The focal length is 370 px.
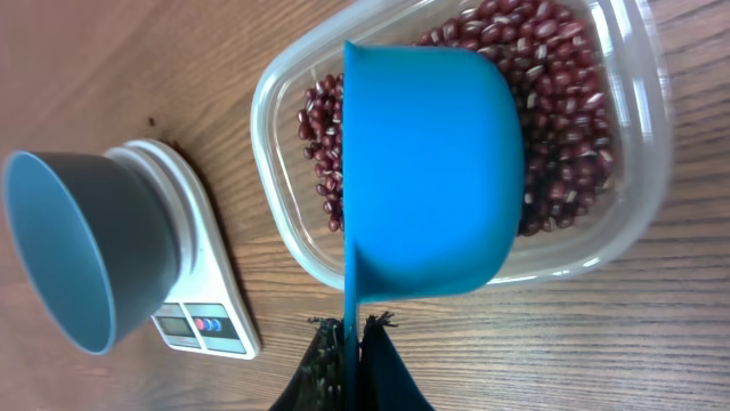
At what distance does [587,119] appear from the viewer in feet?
0.432

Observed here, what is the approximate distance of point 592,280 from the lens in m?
0.184

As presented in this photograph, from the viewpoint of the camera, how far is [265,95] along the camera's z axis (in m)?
0.172

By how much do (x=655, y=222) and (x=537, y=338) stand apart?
3.38 inches

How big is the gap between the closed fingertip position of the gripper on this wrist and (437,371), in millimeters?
179

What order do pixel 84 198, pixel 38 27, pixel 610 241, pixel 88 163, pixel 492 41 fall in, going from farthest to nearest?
pixel 38 27 > pixel 88 163 > pixel 84 198 > pixel 492 41 > pixel 610 241

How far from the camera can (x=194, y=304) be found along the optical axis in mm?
351

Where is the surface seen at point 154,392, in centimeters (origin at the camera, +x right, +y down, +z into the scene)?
(-28.8, 26.1, 50.9)

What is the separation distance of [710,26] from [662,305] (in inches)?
4.68

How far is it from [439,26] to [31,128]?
606 millimetres

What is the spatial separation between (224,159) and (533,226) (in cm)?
25.0

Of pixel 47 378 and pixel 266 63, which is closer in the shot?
pixel 266 63

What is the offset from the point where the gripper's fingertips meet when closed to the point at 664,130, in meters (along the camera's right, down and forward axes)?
(0.083, -0.055, 0.006)

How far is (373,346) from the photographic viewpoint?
3.02 inches

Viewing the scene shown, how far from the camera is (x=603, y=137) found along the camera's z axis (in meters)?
0.130

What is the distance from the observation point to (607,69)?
119 mm

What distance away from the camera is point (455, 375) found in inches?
9.47

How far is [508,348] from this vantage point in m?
0.217

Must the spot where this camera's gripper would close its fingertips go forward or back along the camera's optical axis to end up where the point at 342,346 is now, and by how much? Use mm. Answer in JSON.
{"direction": "back", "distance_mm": 18}

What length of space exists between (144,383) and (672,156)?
2.072 feet

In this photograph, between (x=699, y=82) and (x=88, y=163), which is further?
(x=88, y=163)

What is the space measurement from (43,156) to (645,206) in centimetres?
33.7

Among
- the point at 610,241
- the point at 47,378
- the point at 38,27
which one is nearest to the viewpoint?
the point at 610,241

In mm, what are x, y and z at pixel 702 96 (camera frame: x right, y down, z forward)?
(136, -43, 146)

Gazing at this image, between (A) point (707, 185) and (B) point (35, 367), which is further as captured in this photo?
(B) point (35, 367)

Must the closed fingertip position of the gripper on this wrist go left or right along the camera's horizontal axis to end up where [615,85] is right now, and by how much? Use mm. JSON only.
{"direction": "right", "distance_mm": 77}

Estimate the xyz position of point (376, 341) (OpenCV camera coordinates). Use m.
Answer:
(0.003, 0.029, 0.078)
